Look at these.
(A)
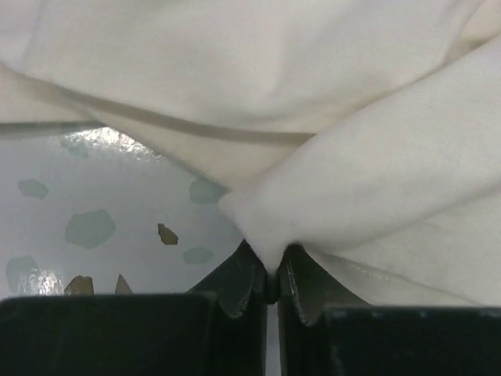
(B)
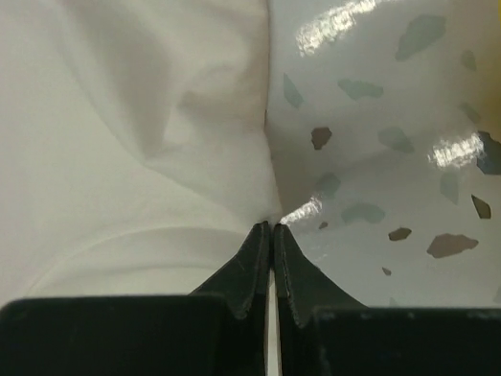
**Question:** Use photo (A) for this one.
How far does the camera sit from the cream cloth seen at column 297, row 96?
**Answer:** 112 mm

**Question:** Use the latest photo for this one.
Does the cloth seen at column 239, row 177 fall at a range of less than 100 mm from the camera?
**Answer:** Nope

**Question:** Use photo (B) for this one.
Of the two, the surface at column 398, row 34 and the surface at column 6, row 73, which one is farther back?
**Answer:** The surface at column 6, row 73

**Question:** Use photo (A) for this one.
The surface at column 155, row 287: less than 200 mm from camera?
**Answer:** Yep

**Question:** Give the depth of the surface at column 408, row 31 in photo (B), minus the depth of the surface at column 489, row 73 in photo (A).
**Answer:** 39 mm

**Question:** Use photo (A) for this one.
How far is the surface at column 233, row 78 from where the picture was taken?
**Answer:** 116 mm

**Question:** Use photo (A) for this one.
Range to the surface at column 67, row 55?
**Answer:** 115 mm

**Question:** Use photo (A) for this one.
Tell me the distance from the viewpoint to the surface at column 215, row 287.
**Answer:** 85 mm

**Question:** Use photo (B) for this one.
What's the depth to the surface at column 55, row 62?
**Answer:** 191 mm

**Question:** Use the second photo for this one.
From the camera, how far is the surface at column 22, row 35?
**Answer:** 192 mm

